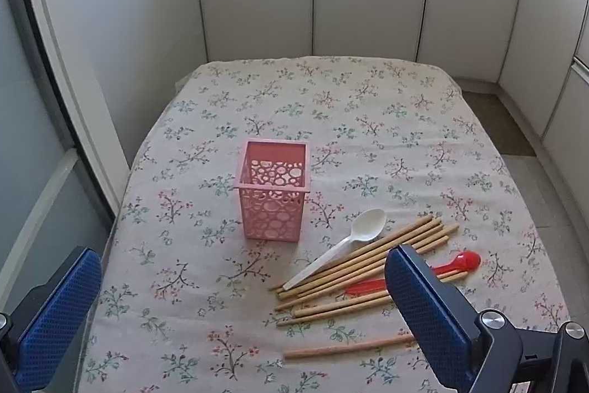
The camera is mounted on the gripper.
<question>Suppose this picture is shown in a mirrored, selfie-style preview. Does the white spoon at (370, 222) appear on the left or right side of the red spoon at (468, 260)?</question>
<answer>right</answer>
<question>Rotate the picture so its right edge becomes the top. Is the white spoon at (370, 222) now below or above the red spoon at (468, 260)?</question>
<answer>below</answer>
